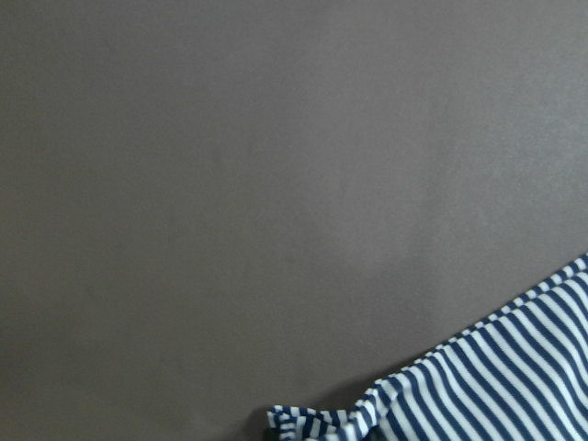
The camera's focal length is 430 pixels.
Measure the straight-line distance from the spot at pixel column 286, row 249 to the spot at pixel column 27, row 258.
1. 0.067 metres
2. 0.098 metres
2. 0.098 metres
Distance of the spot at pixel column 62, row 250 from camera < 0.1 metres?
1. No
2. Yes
1. No
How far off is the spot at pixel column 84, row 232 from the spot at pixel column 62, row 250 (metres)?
0.010 metres
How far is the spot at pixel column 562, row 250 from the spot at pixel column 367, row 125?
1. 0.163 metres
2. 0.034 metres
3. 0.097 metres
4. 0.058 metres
3. 0.097 metres
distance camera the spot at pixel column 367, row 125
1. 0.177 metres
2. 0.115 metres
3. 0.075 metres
1. 0.177 metres
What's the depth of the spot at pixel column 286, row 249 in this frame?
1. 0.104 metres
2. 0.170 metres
2. 0.170 metres
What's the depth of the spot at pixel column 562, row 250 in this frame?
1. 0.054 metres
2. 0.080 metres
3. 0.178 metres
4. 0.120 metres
3. 0.178 metres
